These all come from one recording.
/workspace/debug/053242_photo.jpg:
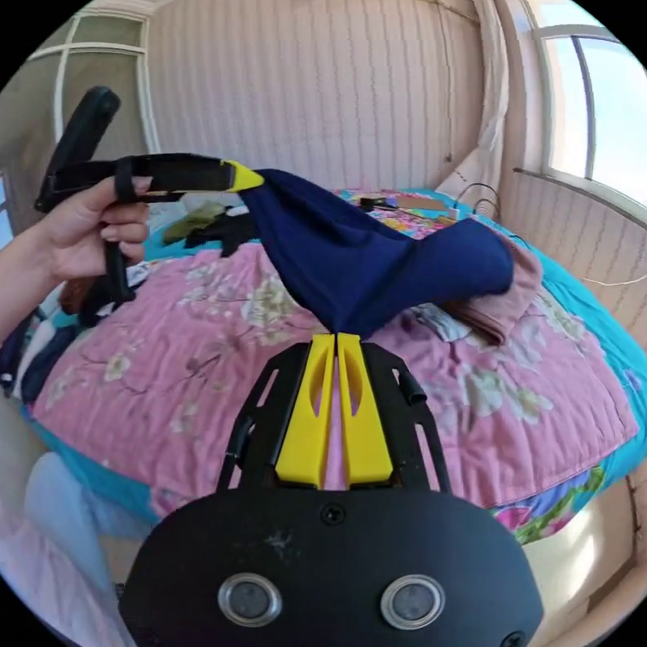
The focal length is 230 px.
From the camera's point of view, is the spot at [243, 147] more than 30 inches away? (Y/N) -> Y
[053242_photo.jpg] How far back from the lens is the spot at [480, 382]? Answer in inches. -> 10.3 inches
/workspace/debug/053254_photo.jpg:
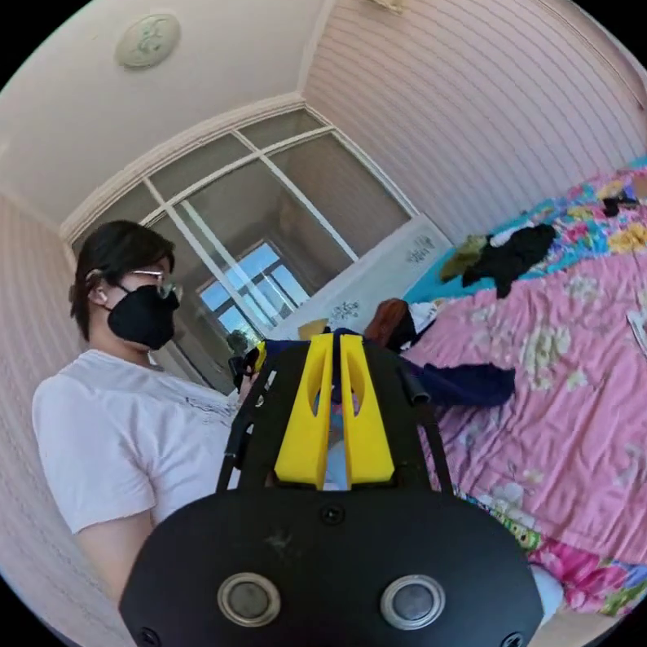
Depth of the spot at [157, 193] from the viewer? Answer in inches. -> 50.2 inches
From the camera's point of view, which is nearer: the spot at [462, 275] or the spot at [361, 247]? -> the spot at [462, 275]
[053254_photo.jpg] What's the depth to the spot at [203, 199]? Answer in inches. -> 55.4 inches
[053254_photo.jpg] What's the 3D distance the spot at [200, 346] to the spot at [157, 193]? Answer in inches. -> 46.7 inches
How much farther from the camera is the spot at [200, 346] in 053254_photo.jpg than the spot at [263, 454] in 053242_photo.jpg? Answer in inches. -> 51.5 inches
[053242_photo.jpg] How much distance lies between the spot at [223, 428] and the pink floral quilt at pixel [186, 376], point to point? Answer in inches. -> 5.2 inches
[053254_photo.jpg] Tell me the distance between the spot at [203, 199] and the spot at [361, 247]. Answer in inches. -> 50.0 inches
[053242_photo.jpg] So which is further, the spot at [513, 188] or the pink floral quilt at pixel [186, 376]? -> the spot at [513, 188]
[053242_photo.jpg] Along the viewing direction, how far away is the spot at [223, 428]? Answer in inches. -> 10.2 inches
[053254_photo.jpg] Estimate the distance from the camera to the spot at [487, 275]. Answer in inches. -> 35.5 inches
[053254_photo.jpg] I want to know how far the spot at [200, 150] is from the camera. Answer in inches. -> 54.8 inches
